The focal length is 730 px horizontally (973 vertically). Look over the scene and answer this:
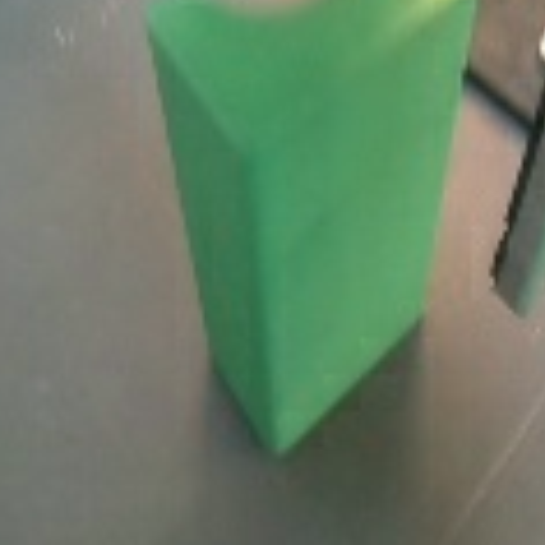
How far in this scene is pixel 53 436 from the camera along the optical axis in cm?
21.0

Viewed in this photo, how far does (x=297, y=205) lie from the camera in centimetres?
13.8

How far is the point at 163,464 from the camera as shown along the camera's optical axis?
0.205 meters

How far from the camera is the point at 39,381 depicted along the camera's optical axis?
0.218m

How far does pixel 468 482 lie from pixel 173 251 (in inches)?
4.14

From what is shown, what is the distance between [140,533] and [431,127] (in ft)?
0.365

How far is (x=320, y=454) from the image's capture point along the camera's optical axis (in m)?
0.204

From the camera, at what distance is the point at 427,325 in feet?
0.719

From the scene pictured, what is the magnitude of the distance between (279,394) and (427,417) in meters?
0.051

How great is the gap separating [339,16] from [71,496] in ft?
0.417

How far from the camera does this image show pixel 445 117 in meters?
0.160

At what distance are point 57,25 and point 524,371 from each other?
196 millimetres

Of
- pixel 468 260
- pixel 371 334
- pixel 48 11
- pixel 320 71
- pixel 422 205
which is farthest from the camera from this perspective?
pixel 48 11

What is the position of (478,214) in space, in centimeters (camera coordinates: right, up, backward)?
(6.8, 1.4, -23.5)

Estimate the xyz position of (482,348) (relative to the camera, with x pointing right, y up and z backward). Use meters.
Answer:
(0.063, -0.017, -0.215)

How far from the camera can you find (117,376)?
0.713 ft

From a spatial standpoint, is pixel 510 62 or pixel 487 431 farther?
pixel 510 62

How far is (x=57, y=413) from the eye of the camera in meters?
0.214

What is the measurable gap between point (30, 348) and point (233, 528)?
7.6 centimetres

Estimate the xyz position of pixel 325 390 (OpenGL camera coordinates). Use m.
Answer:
(0.015, -0.024, -0.199)

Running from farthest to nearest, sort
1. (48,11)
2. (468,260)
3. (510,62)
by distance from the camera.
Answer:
(48,11) → (510,62) → (468,260)

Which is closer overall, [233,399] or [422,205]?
[422,205]
